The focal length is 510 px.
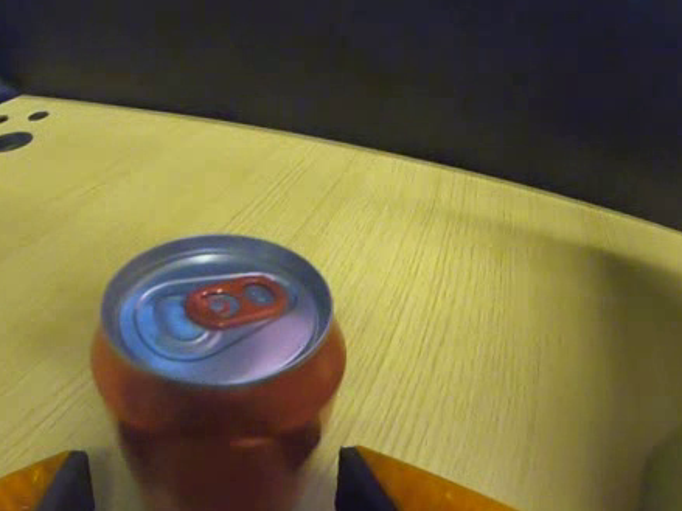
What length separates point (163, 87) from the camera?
434 millimetres

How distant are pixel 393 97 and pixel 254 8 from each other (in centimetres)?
13.2

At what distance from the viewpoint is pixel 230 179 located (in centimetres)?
36.4

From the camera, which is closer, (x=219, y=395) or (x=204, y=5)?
(x=219, y=395)

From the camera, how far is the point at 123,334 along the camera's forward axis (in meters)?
0.091

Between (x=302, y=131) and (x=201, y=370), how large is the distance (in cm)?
37.7

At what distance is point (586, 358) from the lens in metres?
0.255

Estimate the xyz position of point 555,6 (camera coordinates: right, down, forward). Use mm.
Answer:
(153, -176, 266)

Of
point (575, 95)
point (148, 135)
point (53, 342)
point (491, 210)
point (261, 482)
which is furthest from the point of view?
point (148, 135)

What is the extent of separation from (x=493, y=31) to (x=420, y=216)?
15.5cm

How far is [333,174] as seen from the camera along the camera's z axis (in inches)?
15.08

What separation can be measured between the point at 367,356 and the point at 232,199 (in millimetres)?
169

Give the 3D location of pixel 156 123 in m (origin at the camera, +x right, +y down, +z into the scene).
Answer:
(-0.175, -0.148, 0.447)

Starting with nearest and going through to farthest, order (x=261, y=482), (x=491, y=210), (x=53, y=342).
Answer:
(x=261, y=482), (x=53, y=342), (x=491, y=210)

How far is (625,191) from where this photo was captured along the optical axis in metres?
0.374

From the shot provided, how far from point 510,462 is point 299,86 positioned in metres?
0.342

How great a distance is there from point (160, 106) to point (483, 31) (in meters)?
0.322

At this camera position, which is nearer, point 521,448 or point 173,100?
point 521,448

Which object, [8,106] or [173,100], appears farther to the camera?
[8,106]

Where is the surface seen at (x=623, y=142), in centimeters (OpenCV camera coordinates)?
(22.9, -9.4, 33.6)

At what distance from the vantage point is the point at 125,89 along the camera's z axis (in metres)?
0.448

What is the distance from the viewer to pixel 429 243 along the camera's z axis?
0.322 meters

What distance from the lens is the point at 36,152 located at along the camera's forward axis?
38.6 cm
